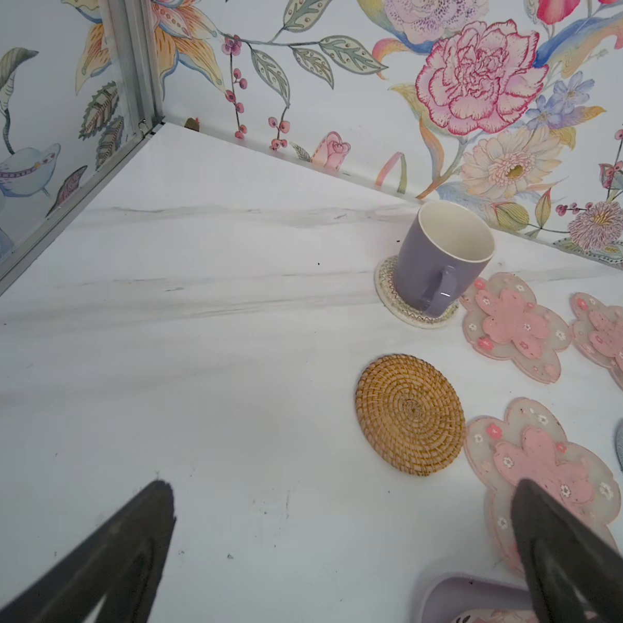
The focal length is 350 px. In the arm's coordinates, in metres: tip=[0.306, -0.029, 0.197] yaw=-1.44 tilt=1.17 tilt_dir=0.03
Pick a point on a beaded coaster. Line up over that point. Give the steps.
Beaded coaster: pixel (405, 312)
Going straight down, the gripper lands at: (273, 572)
Gap right in the picture: about 0.121 m
Gap up in the picture: about 0.224 m
Picture right, in the arm's axes = (cos(yaw), sin(yaw)) = (cos(-1.44), sin(-1.44)) = (0.130, -0.991)
Picture up, in the arm's axes = (-sin(yaw), cos(yaw)) = (0.991, 0.130)
Move = gap right * picture right + gap up * picture up = 0.121 * (0.130, -0.991) + 0.224 * (0.991, 0.130) = (0.238, -0.091) m
New position = tip + move = (0.306, -0.029) + (0.238, -0.091) = (0.544, -0.120) m
Distance to move = sqrt(0.238^2 + (-0.091)^2) = 0.255 m
Already lined up (within 0.02 m)? 0.255 >= 0.02, so no
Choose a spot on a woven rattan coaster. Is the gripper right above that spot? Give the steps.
Woven rattan coaster: pixel (411, 420)
Going straight down, the gripper lands at: (273, 572)
Gap right in the picture: about 0.113 m
Gap up in the picture: about 0.106 m
Picture right, in the arm's axes = (cos(yaw), sin(yaw)) = (cos(-1.44), sin(-1.44)) = (0.130, -0.991)
Picture up, in the arm's axes = (-sin(yaw), cos(yaw)) = (0.991, 0.130)
Move = gap right * picture right + gap up * picture up = 0.113 * (0.130, -0.991) + 0.106 * (0.991, 0.130) = (0.120, -0.098) m
New position = tip + move = (0.306, -0.029) + (0.120, -0.098) = (0.426, -0.127) m
Distance to move = sqrt(0.120^2 + (-0.098)^2) = 0.155 m
Lined up (within 0.02 m)? 0.155 >= 0.02, so no
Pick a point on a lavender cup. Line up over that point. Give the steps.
Lavender cup: pixel (443, 260)
Going straight down, the gripper lands at: (273, 572)
Gap right in the picture: about 0.127 m
Gap up in the picture: about 0.220 m
Picture right, in the arm's axes = (cos(yaw), sin(yaw)) = (cos(-1.44), sin(-1.44)) = (0.130, -0.991)
Picture up, in the arm's axes = (-sin(yaw), cos(yaw)) = (0.991, 0.130)
Move = gap right * picture right + gap up * picture up = 0.127 * (0.130, -0.991) + 0.220 * (0.991, 0.130) = (0.235, -0.097) m
New position = tip + move = (0.306, -0.029) + (0.235, -0.097) = (0.541, -0.126) m
Distance to move = sqrt(0.235^2 + (-0.097)^2) = 0.254 m
Already lined up (within 0.02 m)? 0.254 >= 0.02, so no
